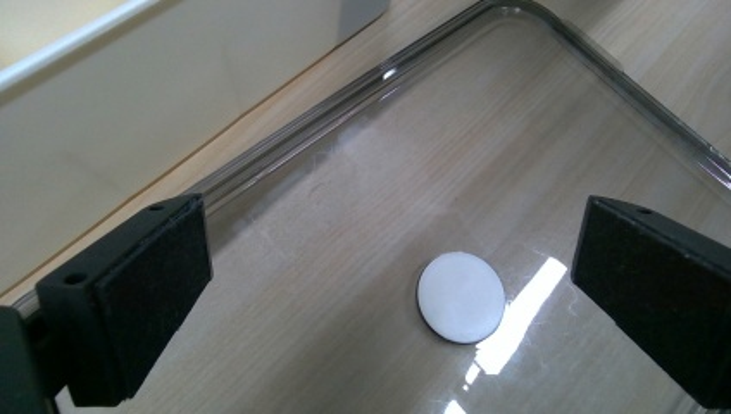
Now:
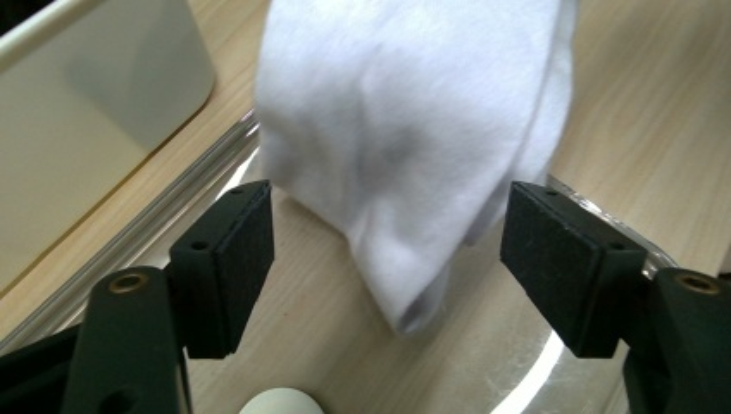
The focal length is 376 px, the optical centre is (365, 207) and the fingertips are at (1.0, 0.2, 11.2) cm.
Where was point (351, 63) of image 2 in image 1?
out of view
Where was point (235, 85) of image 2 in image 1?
[404, 6]
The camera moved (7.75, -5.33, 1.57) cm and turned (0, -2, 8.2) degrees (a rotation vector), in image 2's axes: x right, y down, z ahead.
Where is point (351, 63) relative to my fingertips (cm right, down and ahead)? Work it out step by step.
Same point in image 1: out of view, so can't triangulate
Depth by eye ≈ 10.7 cm
Right of the camera = (x − centre x) × depth / focal length = (351 − 365) × 10.7 / 376 = -0.4 cm
Down from the camera = (y − centre y) × depth / focal length = (63 − 207) × 10.7 / 376 = -4.1 cm
From the fingertips = (right, down, depth) − fingertips = (-0.4, -4.1, 10.7) − (1.0, 0.2, 11.2) = (-1.4, -4.3, -0.5) cm
Would closing now pinch that exact spot? no
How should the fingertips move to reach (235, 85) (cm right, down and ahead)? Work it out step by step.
Same point in image 1: (404, 6)
Lens distortion: small
With the camera's turn undone = (404, 6) rotated by (0, 2, -8.2) degrees = (388, 1)
Disparity in x = 388 − 235 = 153 px
Pixels from centre = 388 − 365 = 23 px
Depth = (focal length × move right − pixels from centre × move ahead) / disparity = (376 × 7.75 − 23 × 1.57) / 153 = (2914 − 36.11) / 153 = 2877.89 / 153 = 18.8 cm
Right of the camera = (x − centre x) × depth / focal length = (235 − 365) × 18.8 / 376 = -6.5 cm
Down from the camera = (y − centre y) × depth / focal length = (85 − 207) × 18.8 / 376 = -6.1 cm
From the fingertips = (right, down, depth) − fingertips = (-6.5, -6.1, 18.8) − (1.0, 0.2, 11.2) = (-7.5, -6.3, 7.6) cm
Would closing now pinch that exact spot? no
